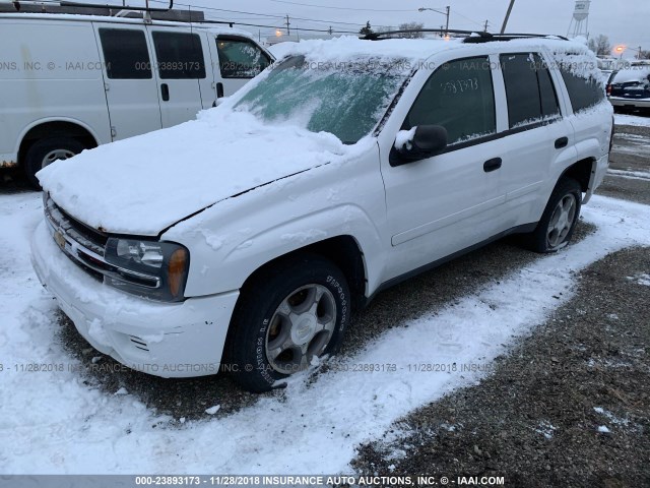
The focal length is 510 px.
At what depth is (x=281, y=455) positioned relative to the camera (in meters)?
2.39

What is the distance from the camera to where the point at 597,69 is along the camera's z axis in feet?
16.0

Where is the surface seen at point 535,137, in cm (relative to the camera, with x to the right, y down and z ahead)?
(167, -84, 402)

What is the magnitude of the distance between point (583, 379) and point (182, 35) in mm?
6448

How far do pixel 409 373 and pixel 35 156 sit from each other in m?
5.35

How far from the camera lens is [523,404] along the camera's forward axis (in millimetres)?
2807

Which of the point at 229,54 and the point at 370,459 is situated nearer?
the point at 370,459

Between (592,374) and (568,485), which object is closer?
(568,485)

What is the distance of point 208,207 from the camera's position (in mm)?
2357

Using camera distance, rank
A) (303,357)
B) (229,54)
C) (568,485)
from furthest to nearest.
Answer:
(229,54) > (303,357) > (568,485)

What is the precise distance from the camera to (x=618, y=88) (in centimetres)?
1669

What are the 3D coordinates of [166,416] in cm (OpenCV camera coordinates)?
(-82, 89, 261)

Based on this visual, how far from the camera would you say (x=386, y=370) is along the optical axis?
3045mm

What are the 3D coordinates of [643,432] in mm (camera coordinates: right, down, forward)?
(1653, 978, 2635)

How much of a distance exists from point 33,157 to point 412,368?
17.5ft

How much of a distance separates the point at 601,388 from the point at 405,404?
1191 millimetres

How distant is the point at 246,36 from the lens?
7.58 metres

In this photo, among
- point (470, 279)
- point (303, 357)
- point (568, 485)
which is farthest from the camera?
point (470, 279)

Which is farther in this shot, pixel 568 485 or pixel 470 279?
pixel 470 279

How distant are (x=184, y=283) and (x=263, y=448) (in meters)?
0.88

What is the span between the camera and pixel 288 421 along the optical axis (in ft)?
8.54

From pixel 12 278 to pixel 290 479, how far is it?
2.88 metres

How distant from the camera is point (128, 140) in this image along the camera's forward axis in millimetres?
3498
